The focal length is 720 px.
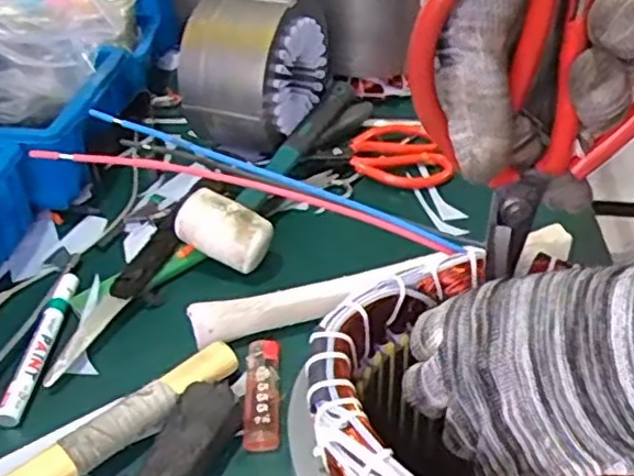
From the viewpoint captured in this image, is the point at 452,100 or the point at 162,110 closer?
the point at 452,100

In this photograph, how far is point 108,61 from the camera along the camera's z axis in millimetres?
717

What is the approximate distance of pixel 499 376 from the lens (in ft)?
0.807

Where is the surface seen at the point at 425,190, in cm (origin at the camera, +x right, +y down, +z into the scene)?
(10.1, -4.4, 66.6)

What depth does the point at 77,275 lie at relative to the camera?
584mm

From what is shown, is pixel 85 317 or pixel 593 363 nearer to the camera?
pixel 593 363

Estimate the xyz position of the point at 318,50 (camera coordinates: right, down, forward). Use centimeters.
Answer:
(0.1, -18.3, 70.4)

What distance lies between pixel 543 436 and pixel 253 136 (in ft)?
1.567

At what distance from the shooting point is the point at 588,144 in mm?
264

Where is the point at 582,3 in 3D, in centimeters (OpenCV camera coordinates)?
(8.4, -7.4, 22.8)

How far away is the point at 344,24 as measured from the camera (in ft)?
2.435

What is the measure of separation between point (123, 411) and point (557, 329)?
0.299 m

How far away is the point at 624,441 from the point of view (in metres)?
0.227

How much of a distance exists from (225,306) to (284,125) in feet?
0.750

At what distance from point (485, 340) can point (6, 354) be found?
0.381 m

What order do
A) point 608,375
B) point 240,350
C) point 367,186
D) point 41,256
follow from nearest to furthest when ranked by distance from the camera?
1. point 608,375
2. point 240,350
3. point 41,256
4. point 367,186

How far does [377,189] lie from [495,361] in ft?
1.412

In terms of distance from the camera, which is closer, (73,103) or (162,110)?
(73,103)

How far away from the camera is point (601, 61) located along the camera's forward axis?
0.229 m

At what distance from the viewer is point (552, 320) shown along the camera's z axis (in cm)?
24.1

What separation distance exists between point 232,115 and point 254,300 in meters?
0.208

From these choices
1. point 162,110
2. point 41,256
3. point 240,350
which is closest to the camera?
point 240,350

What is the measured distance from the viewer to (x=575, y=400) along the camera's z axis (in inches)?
9.15
